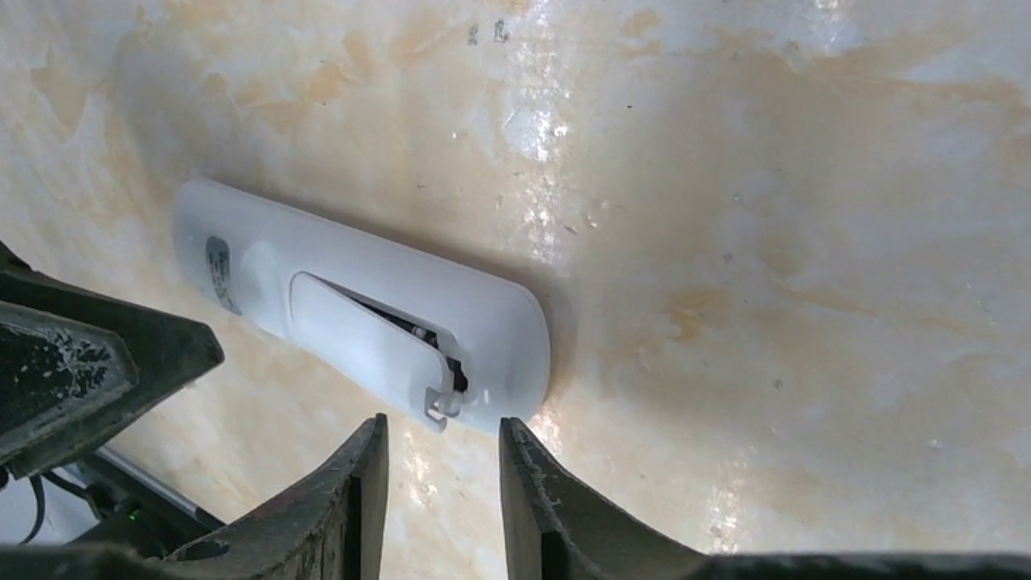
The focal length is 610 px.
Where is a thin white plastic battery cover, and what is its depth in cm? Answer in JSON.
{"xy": [423, 326], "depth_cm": 15.6}
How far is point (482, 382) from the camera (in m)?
0.153
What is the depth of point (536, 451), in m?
0.118
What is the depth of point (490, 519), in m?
0.213
